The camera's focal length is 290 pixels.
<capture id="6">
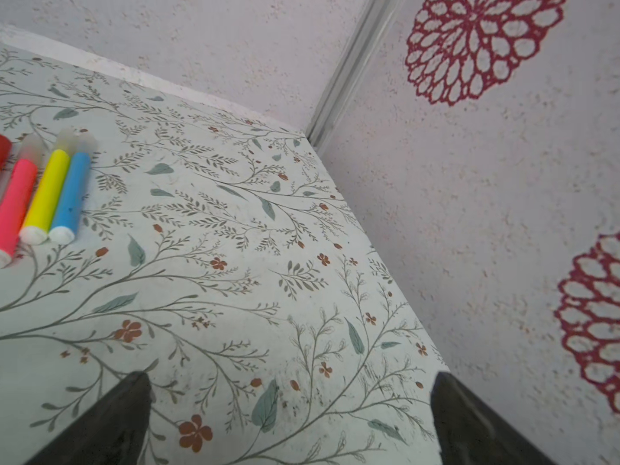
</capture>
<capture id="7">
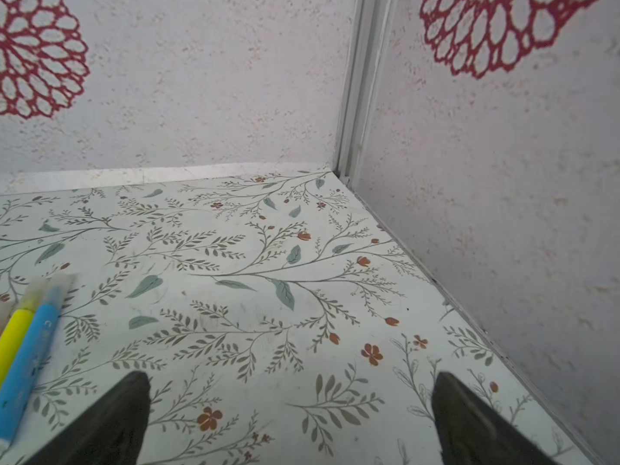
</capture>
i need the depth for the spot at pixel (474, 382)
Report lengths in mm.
232 mm
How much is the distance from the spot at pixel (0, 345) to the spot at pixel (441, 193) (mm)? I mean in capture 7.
433 mm
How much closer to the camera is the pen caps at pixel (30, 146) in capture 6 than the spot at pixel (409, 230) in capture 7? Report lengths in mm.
188 mm
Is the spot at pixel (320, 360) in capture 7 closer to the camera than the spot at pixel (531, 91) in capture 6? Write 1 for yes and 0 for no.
1
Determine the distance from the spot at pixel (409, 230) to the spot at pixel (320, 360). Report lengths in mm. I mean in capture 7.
255 mm
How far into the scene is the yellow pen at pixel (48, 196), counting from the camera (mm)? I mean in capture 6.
213 mm
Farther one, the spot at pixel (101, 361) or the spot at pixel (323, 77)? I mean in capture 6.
the spot at pixel (323, 77)
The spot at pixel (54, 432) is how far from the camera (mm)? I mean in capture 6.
144 mm
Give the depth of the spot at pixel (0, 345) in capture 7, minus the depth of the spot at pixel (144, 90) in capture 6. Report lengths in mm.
-220 mm
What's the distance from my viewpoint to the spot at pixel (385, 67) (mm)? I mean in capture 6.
508 mm
